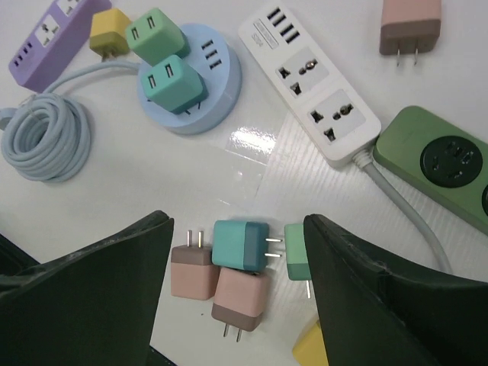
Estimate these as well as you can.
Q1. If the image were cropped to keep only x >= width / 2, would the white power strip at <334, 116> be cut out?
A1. no

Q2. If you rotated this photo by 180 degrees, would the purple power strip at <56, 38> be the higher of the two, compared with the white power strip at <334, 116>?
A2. no

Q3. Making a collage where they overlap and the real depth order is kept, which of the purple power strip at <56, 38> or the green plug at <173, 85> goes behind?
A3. the purple power strip

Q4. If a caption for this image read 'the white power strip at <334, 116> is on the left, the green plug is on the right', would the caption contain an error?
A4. yes

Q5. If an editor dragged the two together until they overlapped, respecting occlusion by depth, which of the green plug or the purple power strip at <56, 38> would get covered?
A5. the purple power strip

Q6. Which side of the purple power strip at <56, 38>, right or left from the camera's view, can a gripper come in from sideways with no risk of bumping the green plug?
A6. left

